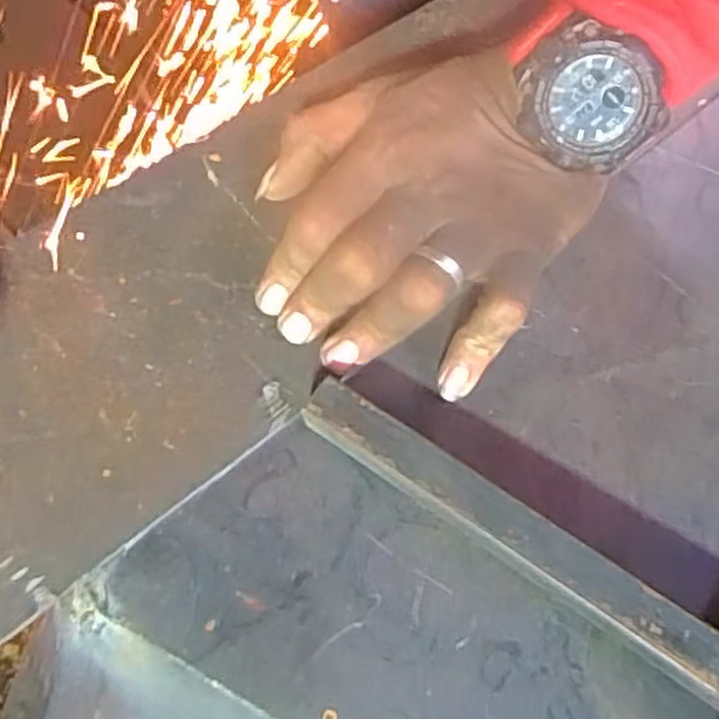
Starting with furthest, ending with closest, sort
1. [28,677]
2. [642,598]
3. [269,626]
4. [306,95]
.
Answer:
1. [306,95]
2. [28,677]
3. [269,626]
4. [642,598]

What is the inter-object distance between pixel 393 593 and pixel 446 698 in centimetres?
3.4

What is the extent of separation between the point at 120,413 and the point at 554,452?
0.505 feet

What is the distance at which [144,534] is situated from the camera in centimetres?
26.2

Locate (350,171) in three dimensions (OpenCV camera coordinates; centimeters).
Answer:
(-0.3, -6.6, 26.8)

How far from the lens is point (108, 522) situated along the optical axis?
264 millimetres

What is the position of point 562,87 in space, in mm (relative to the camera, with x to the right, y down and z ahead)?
(73, -99, 269)

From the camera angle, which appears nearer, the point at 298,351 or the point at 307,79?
the point at 298,351

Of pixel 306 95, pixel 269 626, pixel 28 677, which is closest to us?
pixel 269 626

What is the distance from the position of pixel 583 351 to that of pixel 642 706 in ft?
0.394

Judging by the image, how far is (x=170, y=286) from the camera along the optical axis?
0.995 feet

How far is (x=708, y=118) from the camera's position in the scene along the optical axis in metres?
0.335

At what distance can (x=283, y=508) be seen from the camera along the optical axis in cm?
26.5

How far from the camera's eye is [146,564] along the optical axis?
0.846 ft

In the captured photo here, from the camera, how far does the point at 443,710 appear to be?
0.775 ft

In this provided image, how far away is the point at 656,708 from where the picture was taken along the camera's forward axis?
0.770 feet

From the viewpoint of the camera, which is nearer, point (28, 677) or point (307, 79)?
point (28, 677)

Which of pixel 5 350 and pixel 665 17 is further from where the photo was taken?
pixel 5 350

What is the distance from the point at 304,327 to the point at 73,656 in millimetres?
129

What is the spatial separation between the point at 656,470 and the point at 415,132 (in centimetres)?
14.8

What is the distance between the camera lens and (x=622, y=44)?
25.3 cm

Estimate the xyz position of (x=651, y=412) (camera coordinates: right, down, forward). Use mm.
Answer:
(107, 19, 276)

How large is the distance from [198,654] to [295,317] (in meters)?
0.114
